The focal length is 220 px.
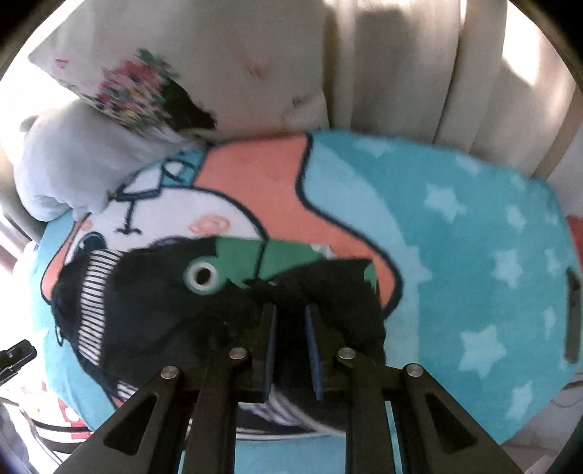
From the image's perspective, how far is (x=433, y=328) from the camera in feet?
0.494

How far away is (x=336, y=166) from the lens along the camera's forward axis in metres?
0.230

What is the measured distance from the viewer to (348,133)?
0.854 ft

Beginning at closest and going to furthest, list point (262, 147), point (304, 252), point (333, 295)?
point (333, 295)
point (304, 252)
point (262, 147)

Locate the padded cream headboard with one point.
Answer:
(419, 72)

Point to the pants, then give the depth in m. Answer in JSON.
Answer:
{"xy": [156, 302], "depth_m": 0.157}

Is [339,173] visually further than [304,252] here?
Yes

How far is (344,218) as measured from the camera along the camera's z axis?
204 millimetres

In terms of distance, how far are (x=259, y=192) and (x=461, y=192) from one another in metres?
0.241

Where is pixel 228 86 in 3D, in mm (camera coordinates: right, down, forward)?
(-56, -153, 164)

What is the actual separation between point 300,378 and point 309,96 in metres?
0.264

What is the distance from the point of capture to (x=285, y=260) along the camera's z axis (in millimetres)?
182

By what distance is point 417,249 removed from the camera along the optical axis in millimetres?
184

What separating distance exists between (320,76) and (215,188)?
17.2cm

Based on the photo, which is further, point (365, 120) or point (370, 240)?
point (365, 120)

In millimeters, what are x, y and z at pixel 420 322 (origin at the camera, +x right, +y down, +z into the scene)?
(109, 59, 155)

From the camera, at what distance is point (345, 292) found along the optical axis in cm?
14.4

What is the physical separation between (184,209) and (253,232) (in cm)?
9.1

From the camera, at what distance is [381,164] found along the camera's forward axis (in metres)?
0.228
